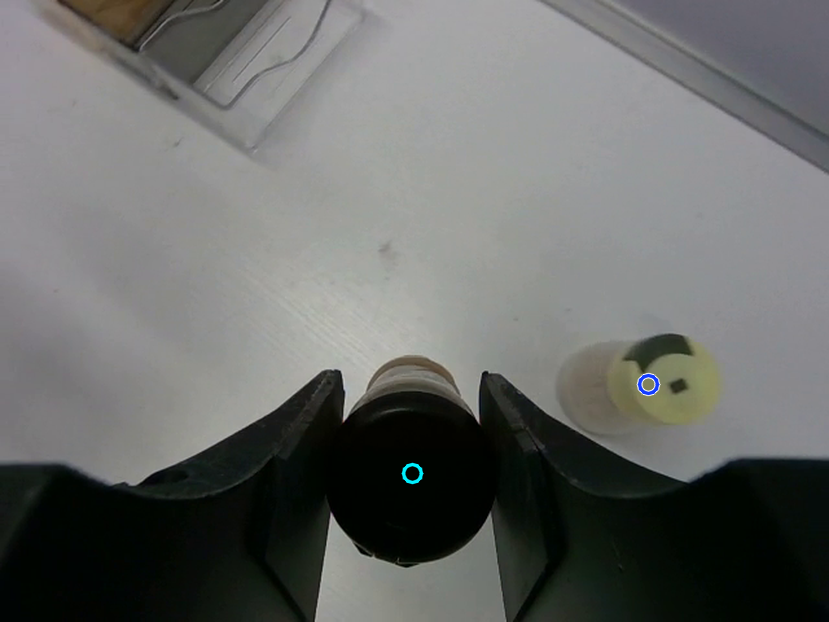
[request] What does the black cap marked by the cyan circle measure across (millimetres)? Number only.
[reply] 37
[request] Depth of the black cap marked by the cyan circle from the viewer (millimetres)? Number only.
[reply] 114
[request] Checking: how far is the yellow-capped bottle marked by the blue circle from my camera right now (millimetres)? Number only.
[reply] 260
